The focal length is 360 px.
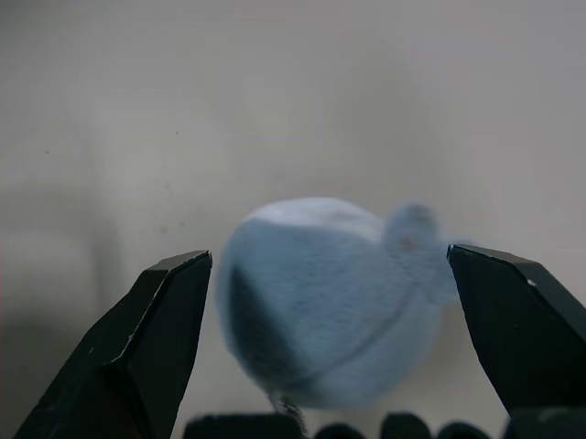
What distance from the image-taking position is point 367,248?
0.099m

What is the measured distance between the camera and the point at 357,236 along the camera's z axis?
0.100 metres

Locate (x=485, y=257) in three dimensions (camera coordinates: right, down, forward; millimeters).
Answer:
(48, 9, 87)

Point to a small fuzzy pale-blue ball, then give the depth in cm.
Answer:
(320,301), 9.4 cm

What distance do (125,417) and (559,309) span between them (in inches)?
3.20

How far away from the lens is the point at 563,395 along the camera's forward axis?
0.064 m

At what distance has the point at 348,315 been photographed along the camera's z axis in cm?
9.4

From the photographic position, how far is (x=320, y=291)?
0.310 feet

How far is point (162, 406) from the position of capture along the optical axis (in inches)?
2.74

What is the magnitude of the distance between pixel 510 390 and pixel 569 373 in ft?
0.057

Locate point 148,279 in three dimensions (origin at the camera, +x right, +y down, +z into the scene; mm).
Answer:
(-30, 13, 76)

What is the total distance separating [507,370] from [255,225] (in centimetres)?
7.2

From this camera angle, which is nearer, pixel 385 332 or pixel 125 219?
pixel 385 332

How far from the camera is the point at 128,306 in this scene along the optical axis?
6.9 cm

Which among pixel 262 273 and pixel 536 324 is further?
pixel 262 273

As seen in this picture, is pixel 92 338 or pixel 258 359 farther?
pixel 258 359

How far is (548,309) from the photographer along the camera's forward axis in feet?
0.221

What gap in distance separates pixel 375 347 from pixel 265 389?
3.2 cm
